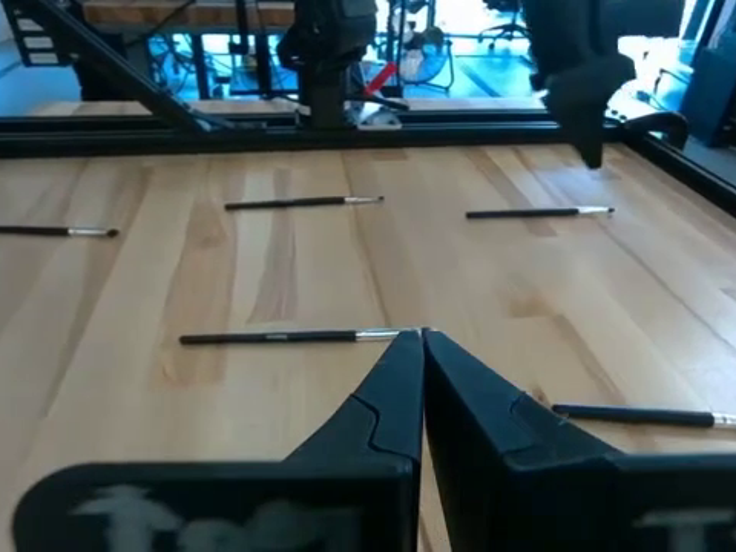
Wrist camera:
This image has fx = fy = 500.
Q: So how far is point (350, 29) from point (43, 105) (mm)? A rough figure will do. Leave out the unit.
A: 422
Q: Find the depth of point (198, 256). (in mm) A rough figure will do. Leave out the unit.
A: 378
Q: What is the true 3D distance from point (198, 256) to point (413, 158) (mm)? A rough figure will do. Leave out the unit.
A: 266
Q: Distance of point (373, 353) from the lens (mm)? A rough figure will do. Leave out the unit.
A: 300
